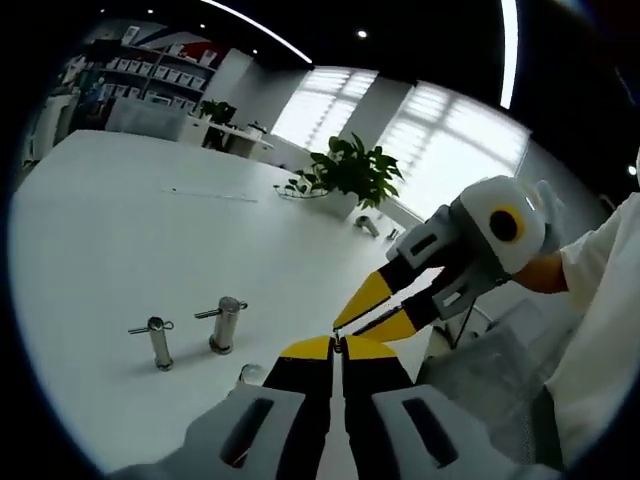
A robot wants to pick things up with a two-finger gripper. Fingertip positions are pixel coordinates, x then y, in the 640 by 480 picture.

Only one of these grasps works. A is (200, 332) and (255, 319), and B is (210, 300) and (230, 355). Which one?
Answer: B

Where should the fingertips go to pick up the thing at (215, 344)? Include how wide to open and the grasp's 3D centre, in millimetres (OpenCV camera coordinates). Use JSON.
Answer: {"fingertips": [[214, 299], [230, 355]], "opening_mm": 65, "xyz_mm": [-105, 75, 166]}

